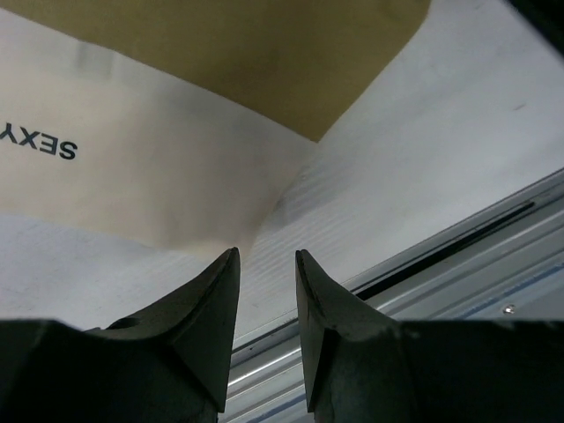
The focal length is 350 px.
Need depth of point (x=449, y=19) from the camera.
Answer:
13.3 cm.
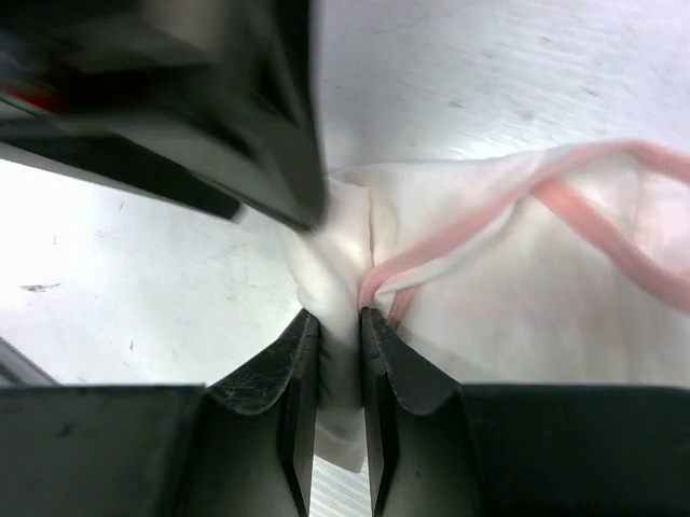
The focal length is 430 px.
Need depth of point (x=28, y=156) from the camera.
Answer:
10.0 cm.
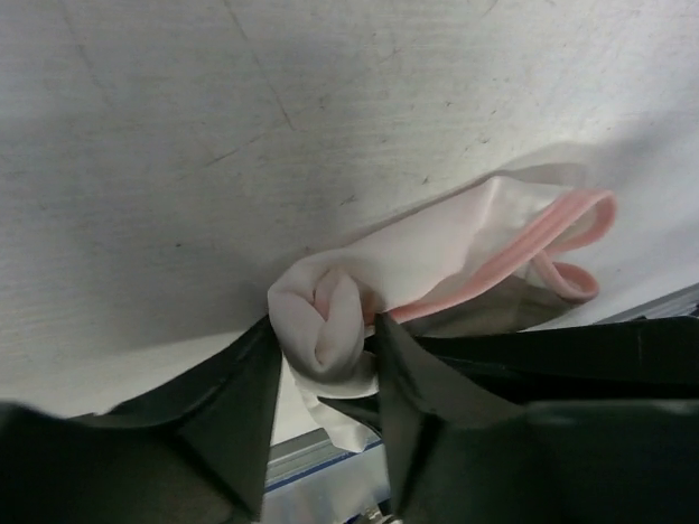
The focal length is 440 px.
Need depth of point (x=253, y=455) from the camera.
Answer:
10.2 cm.
